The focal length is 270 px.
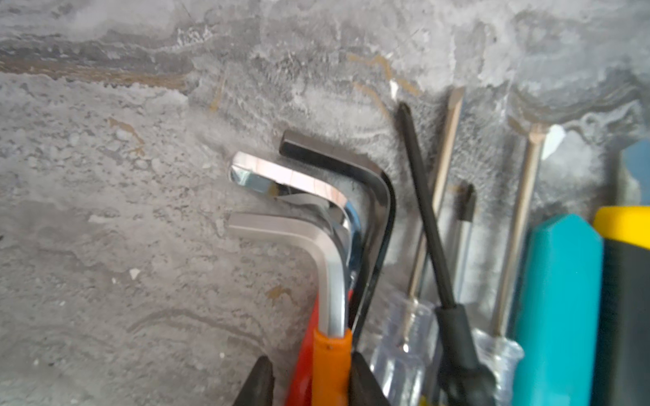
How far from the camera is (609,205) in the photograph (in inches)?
4.40

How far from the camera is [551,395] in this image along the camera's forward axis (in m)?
0.099

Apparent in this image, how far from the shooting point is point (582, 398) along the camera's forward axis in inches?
3.95

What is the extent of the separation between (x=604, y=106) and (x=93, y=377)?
21.0 cm

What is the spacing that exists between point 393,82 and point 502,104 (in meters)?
0.041

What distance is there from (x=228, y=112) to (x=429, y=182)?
0.251 ft

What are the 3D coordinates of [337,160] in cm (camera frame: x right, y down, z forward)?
(0.4, -1.4, 9.8)

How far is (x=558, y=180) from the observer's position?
11.0 cm

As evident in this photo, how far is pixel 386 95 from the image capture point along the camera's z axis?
0.103m

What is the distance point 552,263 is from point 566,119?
51 mm

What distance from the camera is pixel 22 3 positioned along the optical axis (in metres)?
0.090

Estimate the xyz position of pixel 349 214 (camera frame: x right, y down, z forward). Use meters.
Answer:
(0.008, 0.004, 0.096)

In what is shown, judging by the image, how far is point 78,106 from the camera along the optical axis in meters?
0.092

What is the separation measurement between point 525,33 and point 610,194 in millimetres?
65

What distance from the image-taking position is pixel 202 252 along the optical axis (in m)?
0.096

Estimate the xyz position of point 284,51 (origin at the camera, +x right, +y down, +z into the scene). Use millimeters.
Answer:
(-15, -50, 99)

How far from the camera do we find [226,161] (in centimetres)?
9.7

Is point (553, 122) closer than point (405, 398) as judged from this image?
No

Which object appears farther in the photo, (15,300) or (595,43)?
(595,43)

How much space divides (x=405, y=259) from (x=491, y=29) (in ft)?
0.278
